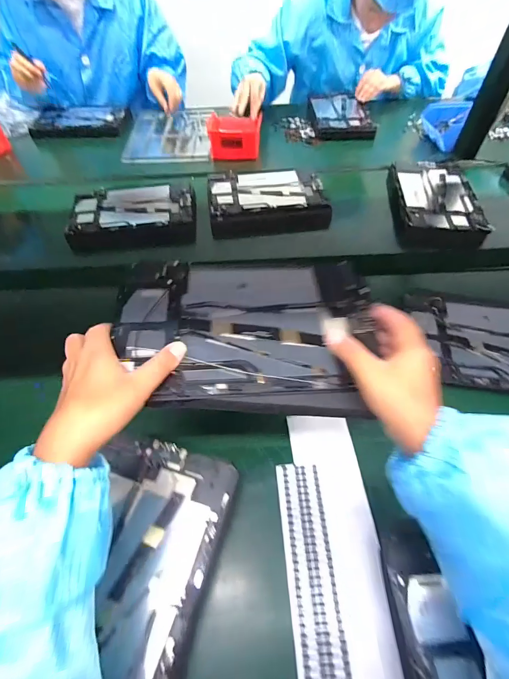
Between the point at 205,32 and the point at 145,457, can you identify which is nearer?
the point at 145,457

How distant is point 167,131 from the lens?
913 mm

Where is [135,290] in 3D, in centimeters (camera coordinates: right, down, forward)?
(-11.6, -4.7, 32.3)

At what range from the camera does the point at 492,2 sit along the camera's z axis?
1013 millimetres

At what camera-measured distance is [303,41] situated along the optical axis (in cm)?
92.1

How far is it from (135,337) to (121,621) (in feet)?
0.77

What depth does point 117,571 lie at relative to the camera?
0.29 m

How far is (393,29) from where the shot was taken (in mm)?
898

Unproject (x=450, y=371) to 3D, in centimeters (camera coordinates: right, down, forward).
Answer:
(26.3, 4.3, 44.4)

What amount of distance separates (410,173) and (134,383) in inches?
29.63

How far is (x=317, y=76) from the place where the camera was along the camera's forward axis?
0.98 meters

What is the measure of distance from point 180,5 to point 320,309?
6.404ft

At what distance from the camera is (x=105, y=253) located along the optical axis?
633 mm

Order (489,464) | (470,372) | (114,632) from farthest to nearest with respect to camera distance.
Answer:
(470,372)
(114,632)
(489,464)

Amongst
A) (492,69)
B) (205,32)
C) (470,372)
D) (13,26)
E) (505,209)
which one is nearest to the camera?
(470,372)

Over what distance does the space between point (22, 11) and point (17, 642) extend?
52.95 inches

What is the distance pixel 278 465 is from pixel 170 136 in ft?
2.94

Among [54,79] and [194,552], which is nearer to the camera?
[194,552]

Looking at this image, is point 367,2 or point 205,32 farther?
point 205,32

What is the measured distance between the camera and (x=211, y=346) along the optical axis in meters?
0.29

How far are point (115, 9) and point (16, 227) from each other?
30.41 inches

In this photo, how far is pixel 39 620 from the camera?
0.18m

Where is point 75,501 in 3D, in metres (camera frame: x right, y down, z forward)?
(-0.111, 0.100, 0.206)
